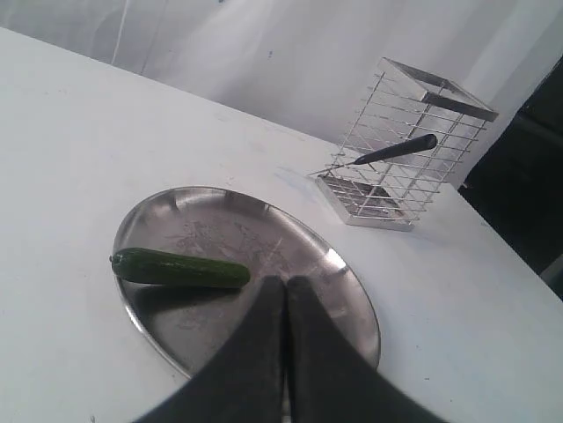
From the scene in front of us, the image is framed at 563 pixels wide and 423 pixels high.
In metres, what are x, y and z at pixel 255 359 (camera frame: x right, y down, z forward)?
(-0.004, 0.030, 0.076)

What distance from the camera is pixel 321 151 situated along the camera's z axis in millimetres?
829

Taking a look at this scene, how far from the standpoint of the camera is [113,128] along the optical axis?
51.1 centimetres

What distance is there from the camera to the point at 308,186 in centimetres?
65.3

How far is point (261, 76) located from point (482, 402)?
58.2cm

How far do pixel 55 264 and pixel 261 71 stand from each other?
1.764ft

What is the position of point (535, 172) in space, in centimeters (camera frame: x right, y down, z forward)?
(92.0, -7.0, 157.7)

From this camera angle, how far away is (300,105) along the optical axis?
830 millimetres

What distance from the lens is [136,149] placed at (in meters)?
0.497

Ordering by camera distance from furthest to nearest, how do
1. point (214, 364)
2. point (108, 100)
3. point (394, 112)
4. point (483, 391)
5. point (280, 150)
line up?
point (394, 112) > point (280, 150) > point (108, 100) > point (483, 391) > point (214, 364)

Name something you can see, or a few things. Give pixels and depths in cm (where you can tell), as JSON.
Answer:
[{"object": "dark green vegetable", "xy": [180, 269], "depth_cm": 34.0}, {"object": "wire holder", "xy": [365, 204]}, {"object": "round steel plate", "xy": [347, 292], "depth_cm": 44.2}]

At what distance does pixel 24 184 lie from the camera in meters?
0.365

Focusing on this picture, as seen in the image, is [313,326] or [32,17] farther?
[32,17]

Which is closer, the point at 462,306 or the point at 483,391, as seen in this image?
the point at 483,391

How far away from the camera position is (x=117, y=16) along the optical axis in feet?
2.108

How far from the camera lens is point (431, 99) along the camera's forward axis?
529 millimetres

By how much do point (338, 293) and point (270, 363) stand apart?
0.374 m

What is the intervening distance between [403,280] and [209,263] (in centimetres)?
28.5
